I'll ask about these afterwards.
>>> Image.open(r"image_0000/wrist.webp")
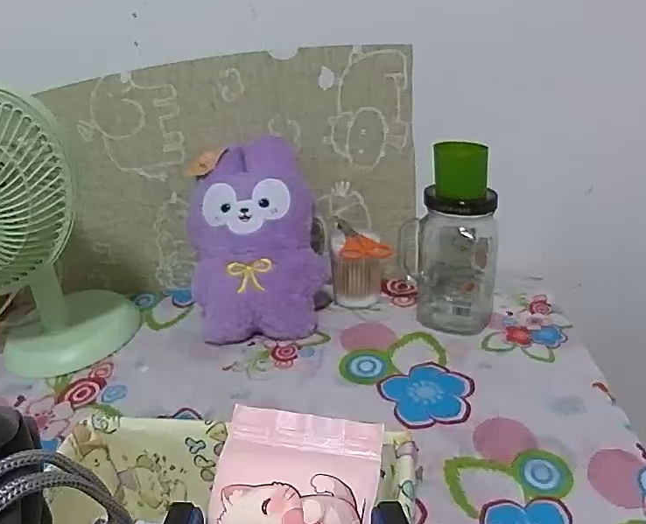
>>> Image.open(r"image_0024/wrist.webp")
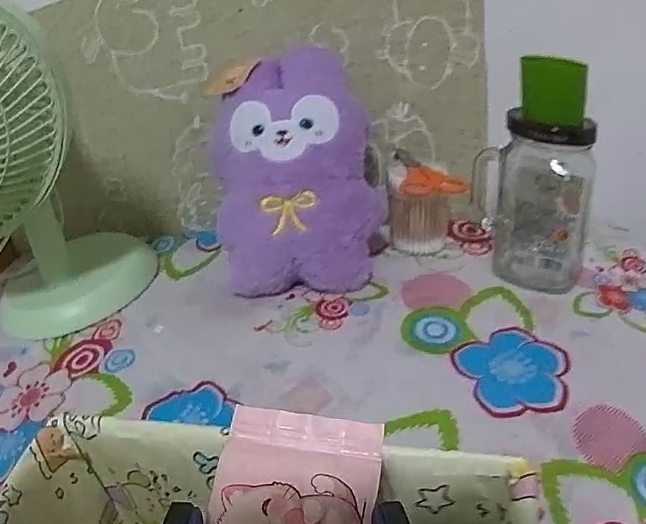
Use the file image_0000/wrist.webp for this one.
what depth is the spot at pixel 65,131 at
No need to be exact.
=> 24 inches.
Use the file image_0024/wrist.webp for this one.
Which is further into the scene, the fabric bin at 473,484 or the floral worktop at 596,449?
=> The floral worktop.
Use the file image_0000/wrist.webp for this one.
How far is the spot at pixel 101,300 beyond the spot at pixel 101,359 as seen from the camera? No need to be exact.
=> 3 inches.
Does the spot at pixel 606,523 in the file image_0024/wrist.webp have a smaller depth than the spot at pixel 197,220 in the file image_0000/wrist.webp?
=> Yes.
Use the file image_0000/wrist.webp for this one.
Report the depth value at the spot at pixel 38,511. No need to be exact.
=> 4 inches.
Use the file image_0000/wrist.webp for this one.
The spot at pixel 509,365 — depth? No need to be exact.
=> 19 inches.
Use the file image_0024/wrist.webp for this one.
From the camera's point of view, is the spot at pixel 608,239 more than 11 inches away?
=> Yes.
